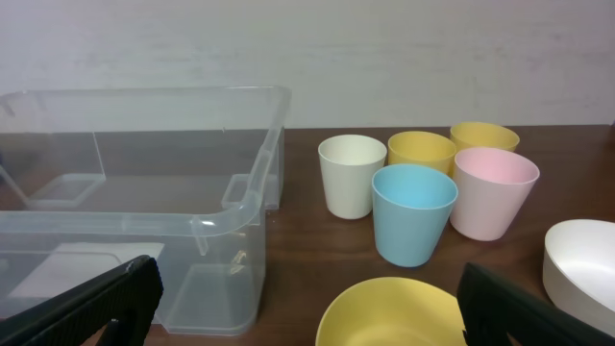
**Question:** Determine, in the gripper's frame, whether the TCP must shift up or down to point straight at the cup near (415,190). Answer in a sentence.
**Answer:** For pointing at the cup near (415,190), the required vertical shift in the gripper's frame is down.

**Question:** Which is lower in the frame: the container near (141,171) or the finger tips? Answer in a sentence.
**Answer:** The finger tips are lower in the frame.

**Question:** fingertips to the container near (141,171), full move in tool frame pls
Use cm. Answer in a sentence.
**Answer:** Using the gripper's own axes, the move from the fingertips to the container near (141,171) is 24.5 centimetres left, 12.0 centimetres down and 34.6 centimetres forward.

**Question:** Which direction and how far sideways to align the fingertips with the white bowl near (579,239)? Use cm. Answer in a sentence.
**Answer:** The off-center distance of the white bowl near (579,239) from the gripper centerline is 25.7 centimetres right.

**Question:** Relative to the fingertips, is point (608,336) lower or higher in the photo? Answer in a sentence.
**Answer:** Point (608,336) is lower in the photo.

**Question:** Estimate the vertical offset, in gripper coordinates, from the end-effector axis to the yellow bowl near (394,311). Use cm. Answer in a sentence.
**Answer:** The TCP, moving up or down in the gripper frame to center on the yellow bowl near (394,311), needs to go 13.4 centimetres down.

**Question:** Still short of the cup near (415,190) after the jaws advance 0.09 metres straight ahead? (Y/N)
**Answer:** Y.

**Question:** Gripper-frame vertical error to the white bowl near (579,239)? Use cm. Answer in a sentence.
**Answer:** The up/down move of the end effector in its own frame that lines it up with the white bowl near (579,239) is 10.7 centimetres down.

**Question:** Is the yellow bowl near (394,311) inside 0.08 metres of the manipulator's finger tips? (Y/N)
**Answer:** N.

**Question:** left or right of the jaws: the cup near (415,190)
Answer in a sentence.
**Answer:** For alignment with the cup near (415,190), the direction of travel is right.

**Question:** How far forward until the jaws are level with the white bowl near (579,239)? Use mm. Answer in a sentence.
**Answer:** Projected onto the approach axis, the distance from the fingertips to the white bowl near (579,239) comes to 167 millimetres.

